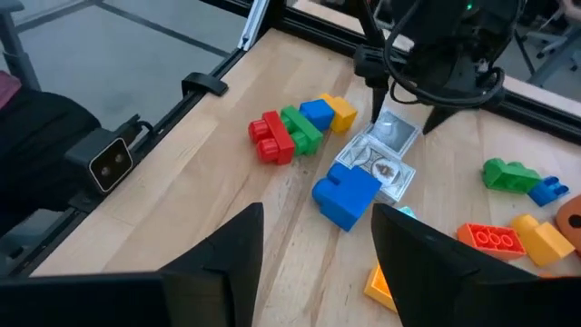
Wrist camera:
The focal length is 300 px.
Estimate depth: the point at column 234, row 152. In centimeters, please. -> 35.8 cm
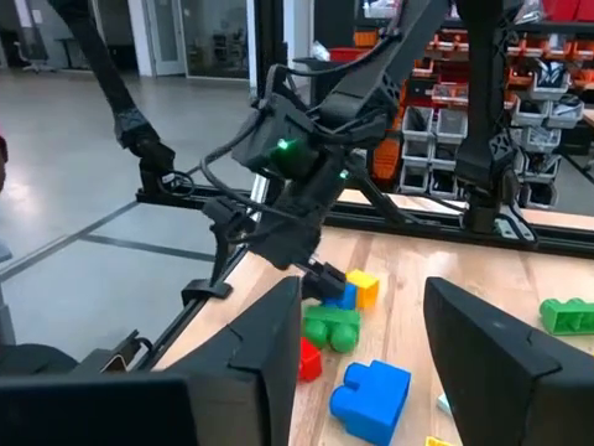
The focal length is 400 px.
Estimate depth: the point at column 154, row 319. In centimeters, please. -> 170.5 cm
